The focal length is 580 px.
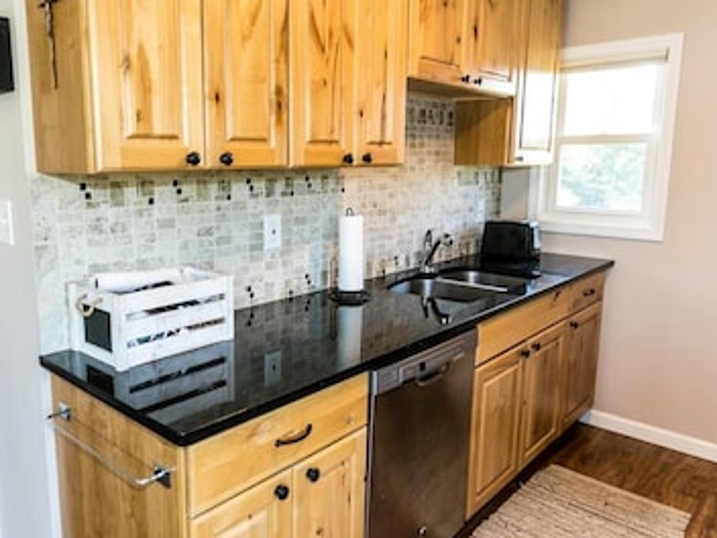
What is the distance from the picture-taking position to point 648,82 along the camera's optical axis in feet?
10.5

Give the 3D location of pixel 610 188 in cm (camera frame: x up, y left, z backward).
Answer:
(44, -133, -337)

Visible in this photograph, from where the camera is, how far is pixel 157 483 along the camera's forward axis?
126 centimetres

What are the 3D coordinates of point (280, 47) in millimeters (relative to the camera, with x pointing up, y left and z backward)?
(645, 235, -1666)

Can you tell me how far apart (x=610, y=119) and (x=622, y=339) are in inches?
46.6

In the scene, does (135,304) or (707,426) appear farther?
(707,426)

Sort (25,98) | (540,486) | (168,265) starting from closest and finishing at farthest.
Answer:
(25,98), (168,265), (540,486)

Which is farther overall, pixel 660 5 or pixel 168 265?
pixel 660 5

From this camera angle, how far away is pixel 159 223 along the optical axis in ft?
5.83

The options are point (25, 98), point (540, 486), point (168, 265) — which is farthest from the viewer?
point (540, 486)

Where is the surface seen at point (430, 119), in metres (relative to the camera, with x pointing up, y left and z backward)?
(0.75, -0.34, -2.98)

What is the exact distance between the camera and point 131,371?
4.74 ft

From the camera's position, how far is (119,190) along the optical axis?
1658mm

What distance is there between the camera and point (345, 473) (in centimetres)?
163

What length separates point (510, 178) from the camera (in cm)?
362

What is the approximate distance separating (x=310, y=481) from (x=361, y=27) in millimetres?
1426

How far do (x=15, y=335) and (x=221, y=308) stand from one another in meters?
0.62

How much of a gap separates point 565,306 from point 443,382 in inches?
45.9

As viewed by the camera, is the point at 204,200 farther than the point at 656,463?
No

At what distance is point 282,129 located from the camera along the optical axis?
1.72 meters

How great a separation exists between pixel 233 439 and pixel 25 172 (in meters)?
0.90

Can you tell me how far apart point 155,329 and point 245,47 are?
2.65ft

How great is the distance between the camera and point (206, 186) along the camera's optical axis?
6.28ft
